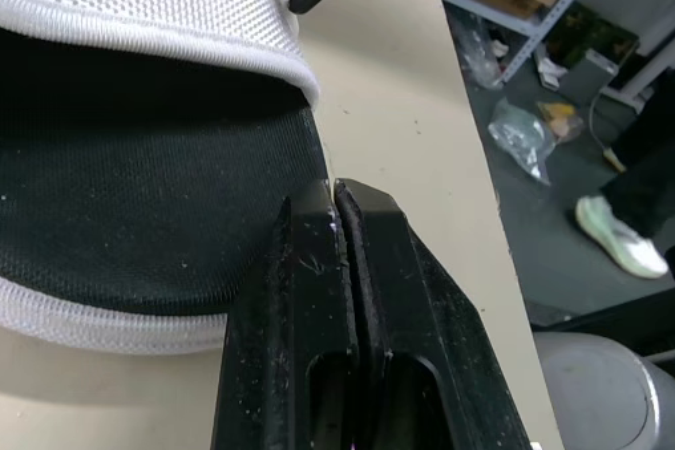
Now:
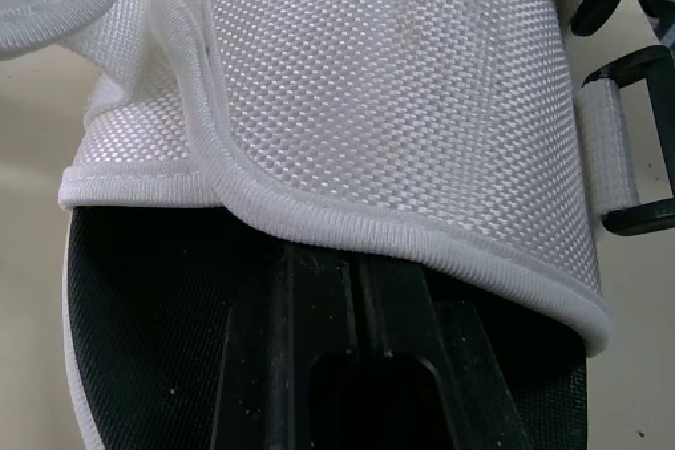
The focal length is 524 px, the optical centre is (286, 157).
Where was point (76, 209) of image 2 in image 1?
out of view
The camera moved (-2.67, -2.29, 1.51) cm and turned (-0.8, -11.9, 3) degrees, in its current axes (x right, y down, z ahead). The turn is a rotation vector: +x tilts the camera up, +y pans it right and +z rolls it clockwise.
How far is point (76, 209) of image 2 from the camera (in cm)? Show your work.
Match in image 1: out of view, so can't triangulate
Depth by eye ≈ 9.9 cm
